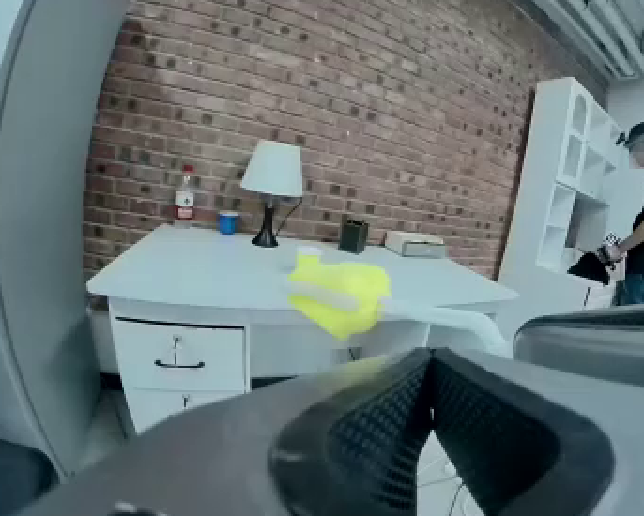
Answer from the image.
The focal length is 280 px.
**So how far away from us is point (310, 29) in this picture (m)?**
Approximately 0.967 meters

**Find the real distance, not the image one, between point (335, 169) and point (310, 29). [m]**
Approximately 0.601 meters

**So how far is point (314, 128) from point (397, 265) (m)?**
Approximately 0.646 meters

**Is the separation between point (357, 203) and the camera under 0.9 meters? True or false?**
False

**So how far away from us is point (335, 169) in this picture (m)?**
Approximately 1.187 meters

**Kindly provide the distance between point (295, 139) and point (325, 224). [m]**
Approximately 0.375 meters

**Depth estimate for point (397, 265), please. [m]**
Approximately 1.060 meters

